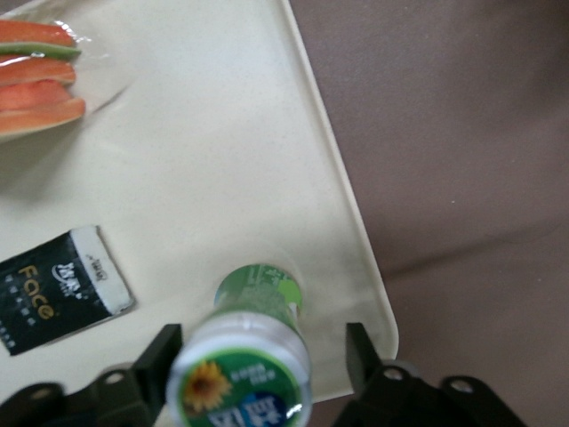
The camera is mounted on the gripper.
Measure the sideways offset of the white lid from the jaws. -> The lateral move that lines the hand up with the white lid is 0.3 inches to the left.
